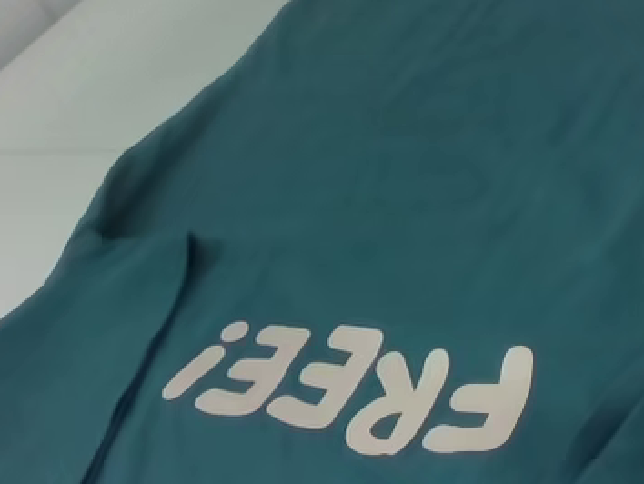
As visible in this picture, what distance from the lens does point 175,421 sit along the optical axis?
47.5cm

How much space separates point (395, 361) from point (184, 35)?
0.498 metres

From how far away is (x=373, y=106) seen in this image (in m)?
0.625

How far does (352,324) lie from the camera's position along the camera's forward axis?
47.3cm

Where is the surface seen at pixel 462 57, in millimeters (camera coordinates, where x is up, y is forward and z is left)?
(105, 621, -80)

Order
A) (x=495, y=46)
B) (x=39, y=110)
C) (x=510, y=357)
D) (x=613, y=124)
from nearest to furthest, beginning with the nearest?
(x=510, y=357) < (x=613, y=124) < (x=495, y=46) < (x=39, y=110)

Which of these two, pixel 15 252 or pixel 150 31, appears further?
pixel 150 31

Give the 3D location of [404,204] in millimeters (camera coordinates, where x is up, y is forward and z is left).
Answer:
(18, 528, -40)

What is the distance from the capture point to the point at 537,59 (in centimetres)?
57.9

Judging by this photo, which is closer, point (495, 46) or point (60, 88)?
point (495, 46)

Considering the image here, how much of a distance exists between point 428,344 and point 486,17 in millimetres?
276

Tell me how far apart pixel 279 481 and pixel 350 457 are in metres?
0.029

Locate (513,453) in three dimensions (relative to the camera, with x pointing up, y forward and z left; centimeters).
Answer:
(-7.2, 37.5, -6.5)

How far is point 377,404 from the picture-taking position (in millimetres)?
426

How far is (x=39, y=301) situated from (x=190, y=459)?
7.84 inches

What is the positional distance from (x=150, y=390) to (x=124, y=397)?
0.51 inches

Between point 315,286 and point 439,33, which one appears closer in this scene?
point 315,286

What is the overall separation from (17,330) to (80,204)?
0.127 metres

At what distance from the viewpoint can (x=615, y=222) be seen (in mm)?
444

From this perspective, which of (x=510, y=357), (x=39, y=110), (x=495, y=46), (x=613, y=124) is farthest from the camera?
(x=39, y=110)

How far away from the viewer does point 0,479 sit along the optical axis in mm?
500

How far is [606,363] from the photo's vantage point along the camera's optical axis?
0.388 meters

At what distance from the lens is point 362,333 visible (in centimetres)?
46.4
